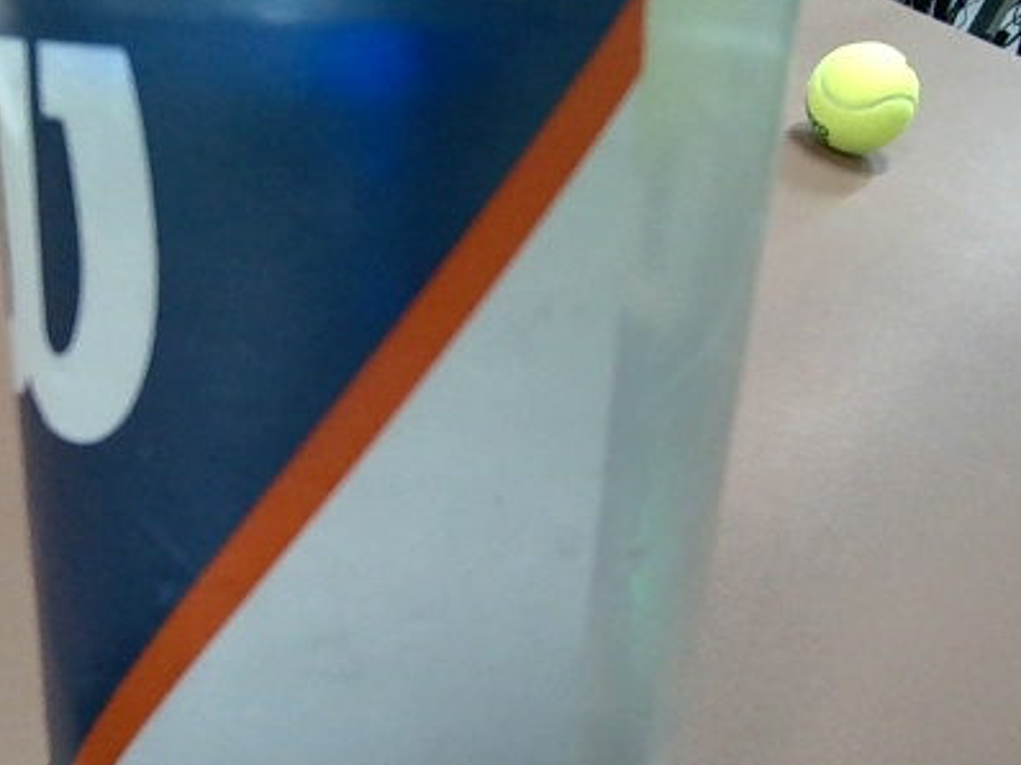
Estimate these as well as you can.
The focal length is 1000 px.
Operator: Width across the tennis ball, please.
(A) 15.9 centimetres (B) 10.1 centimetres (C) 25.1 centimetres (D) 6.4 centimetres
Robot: D
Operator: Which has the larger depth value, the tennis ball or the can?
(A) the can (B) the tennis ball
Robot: B
